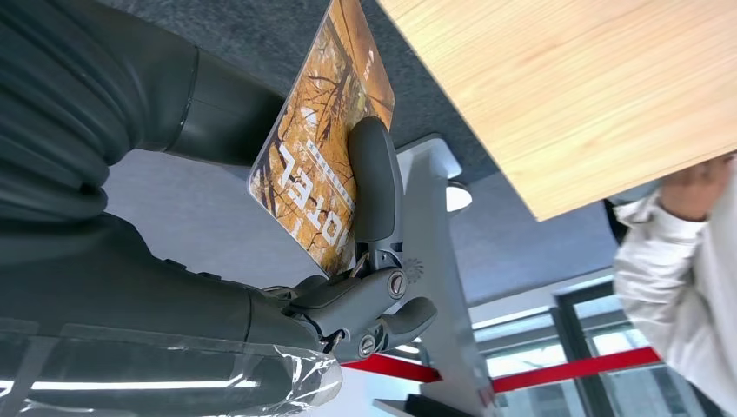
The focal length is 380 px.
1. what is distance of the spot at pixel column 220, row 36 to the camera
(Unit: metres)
1.04 m.
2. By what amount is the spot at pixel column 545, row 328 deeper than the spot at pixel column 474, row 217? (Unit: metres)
1.30 m.
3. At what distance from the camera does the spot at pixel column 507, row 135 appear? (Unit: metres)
0.38 m.
